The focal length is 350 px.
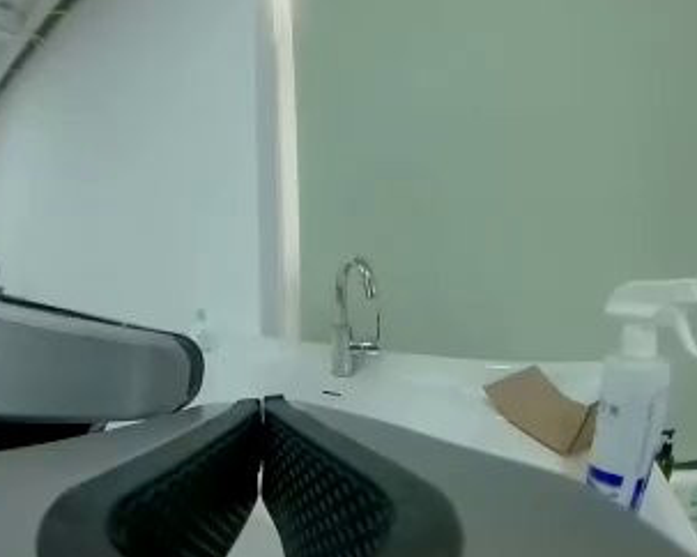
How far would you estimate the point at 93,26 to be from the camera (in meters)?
1.205

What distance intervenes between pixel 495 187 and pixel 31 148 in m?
2.619

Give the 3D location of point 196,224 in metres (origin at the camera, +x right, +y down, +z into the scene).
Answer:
(-0.474, -0.165, 0.993)

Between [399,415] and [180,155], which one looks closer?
[399,415]

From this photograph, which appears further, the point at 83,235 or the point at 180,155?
the point at 83,235

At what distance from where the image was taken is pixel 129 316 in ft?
3.828

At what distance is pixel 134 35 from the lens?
1.073 metres

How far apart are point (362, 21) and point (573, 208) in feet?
2.606

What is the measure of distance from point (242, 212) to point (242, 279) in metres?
0.192

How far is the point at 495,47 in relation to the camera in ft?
2.582

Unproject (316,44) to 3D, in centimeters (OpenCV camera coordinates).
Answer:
(-7.5, -75.3, 95.7)

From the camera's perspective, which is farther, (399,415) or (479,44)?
(479,44)

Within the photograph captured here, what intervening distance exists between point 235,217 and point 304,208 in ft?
0.719

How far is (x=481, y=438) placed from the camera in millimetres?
523

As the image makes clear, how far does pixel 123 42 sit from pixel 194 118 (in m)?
0.749

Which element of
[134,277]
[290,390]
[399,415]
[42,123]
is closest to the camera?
[399,415]

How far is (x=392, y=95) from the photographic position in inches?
35.44

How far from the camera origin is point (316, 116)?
98.6cm

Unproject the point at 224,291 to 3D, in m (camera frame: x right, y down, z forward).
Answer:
(-0.363, 0.044, 0.968)

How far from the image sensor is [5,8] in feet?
4.088

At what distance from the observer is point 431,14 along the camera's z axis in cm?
82.7

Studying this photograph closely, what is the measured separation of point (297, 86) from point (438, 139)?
1.600ft

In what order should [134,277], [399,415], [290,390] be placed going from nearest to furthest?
[399,415] < [290,390] < [134,277]
